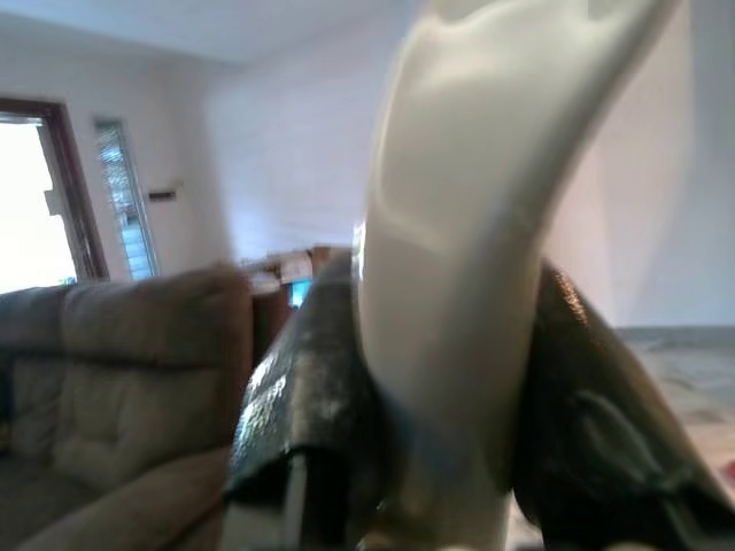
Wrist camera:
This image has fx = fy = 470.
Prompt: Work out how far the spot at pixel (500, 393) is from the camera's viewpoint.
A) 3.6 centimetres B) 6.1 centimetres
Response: B) 6.1 centimetres

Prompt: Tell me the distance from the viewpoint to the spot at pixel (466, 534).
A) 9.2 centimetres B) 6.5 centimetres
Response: B) 6.5 centimetres

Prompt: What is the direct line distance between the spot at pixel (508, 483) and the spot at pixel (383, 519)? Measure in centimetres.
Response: 1.8 centimetres

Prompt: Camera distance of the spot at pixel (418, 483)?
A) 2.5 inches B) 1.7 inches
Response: A) 2.5 inches

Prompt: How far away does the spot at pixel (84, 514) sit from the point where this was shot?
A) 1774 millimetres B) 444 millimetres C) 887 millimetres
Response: C) 887 millimetres

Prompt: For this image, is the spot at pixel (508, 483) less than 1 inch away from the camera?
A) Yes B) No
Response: B) No

